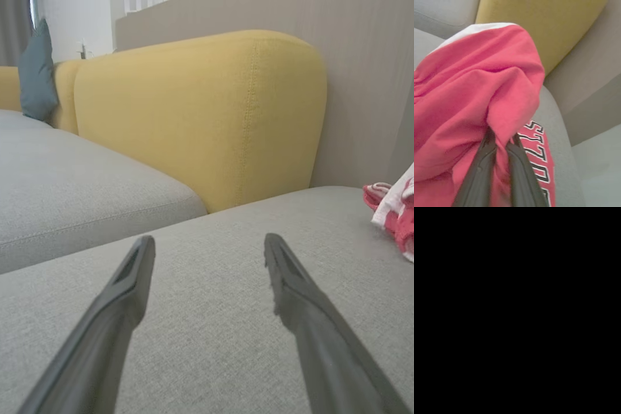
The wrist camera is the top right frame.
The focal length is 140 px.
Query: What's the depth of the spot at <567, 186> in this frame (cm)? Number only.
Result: 29.3
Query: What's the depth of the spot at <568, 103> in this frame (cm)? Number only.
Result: 47.4
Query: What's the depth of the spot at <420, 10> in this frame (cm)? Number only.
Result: 41.3
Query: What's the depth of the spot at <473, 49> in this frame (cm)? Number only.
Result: 11.6
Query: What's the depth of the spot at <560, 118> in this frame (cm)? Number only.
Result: 44.4
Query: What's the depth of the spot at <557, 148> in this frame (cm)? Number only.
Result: 34.9
